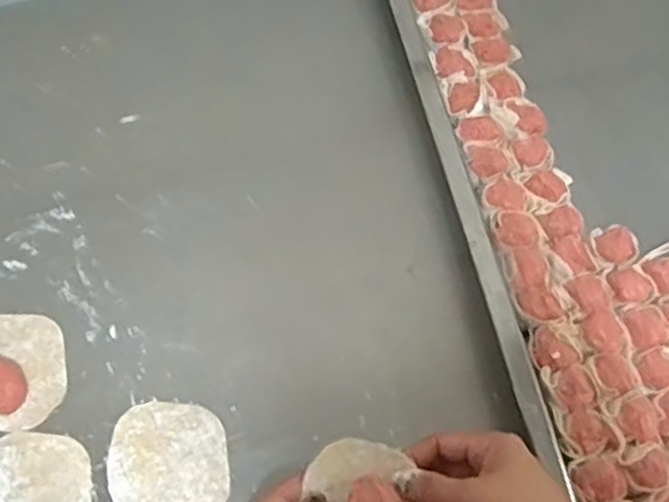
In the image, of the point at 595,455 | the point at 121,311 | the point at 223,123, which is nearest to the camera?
the point at 595,455

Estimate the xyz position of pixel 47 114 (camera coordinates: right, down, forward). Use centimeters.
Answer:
(-24.0, -11.4, 62.3)

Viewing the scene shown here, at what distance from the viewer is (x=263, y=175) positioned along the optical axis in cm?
59.5

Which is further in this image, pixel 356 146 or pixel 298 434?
pixel 356 146

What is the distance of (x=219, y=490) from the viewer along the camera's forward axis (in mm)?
499

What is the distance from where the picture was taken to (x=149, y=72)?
0.644 metres

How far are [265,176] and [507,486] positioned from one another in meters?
0.301

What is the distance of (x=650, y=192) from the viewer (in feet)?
1.899

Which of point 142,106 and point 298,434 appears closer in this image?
point 298,434

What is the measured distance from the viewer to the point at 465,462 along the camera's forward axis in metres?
0.451

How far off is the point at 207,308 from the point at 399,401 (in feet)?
0.503

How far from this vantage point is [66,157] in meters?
0.602

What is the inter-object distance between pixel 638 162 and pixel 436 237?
167mm

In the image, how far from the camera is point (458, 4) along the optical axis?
0.611 meters

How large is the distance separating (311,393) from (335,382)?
0.018m

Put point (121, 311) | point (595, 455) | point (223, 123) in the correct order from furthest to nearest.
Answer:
1. point (223, 123)
2. point (121, 311)
3. point (595, 455)

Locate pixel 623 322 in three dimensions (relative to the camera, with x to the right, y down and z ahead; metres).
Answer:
(0.190, 0.047, 0.501)

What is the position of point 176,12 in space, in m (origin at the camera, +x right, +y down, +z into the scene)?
(-0.144, -0.216, 0.681)

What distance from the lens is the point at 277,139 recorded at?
0.611 m

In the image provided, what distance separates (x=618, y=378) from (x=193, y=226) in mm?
320

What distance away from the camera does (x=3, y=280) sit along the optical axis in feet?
1.853

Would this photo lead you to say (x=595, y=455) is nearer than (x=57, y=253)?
Yes

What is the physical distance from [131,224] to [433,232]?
9.14 inches
